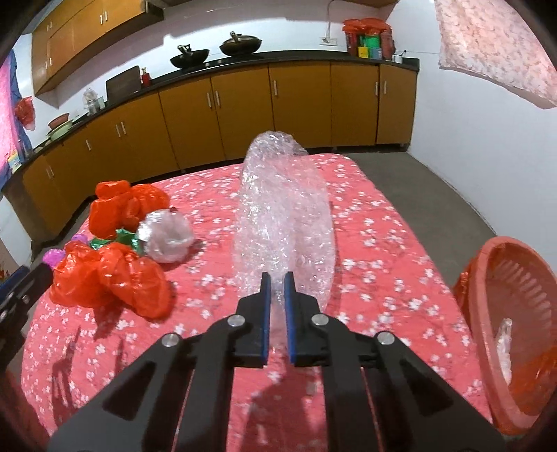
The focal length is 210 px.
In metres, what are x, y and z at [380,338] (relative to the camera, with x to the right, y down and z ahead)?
(0.037, 0.040, 0.063)

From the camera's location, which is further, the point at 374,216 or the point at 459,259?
the point at 459,259

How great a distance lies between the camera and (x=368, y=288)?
0.16 metres

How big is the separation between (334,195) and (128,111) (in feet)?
5.29

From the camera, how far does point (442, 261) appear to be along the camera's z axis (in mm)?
726

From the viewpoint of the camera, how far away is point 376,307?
0.15 m

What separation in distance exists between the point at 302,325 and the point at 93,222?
0.772 feet

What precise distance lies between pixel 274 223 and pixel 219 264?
3.69 inches

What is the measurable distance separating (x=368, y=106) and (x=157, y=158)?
1.63 metres

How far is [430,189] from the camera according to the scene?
3.673 feet

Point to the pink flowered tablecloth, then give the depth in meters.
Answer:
[383,243], 0.199 meters

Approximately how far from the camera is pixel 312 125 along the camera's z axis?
1.38 m

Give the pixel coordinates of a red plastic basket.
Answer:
(504, 305)

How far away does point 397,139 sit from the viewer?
1.47 m

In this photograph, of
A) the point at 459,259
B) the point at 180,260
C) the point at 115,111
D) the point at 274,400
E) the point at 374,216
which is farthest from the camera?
the point at 115,111

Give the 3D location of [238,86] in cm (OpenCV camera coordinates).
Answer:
(-24.7, -90.9, 115.0)

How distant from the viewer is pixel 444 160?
1.13 metres

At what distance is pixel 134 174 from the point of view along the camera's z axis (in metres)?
1.42

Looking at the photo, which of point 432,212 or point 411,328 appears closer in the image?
point 411,328
